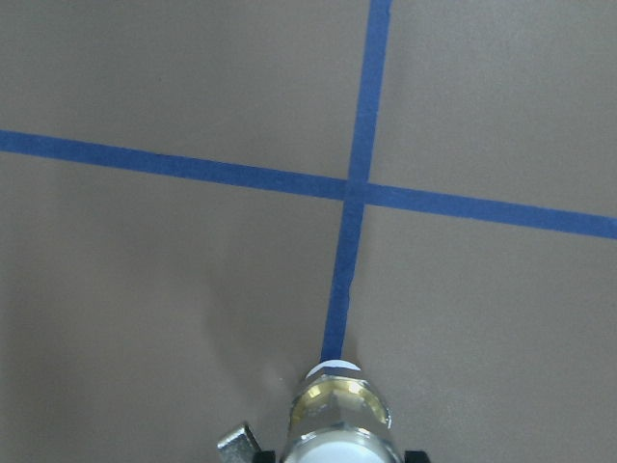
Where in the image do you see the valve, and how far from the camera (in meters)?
[338, 417], 0.158 meters

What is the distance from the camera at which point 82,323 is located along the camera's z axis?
219 millimetres

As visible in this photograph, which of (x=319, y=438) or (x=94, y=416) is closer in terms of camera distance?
(x=319, y=438)

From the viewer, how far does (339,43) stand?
20.5cm

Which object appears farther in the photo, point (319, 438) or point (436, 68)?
point (436, 68)

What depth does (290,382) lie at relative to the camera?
219mm

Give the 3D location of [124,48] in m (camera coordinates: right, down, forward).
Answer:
(-0.085, -0.086, 0.207)

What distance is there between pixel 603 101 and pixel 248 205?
171 mm

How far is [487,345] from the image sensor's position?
0.22 meters

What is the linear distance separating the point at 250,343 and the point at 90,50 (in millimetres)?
157

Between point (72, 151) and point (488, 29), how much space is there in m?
0.20

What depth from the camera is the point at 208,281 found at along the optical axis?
0.709 ft

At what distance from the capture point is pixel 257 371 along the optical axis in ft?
0.72

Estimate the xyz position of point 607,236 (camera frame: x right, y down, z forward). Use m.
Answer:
(0.141, 0.002, 0.210)

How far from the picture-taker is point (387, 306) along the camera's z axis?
21.5cm

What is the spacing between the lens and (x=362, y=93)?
207mm

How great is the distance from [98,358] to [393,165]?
17.1 centimetres
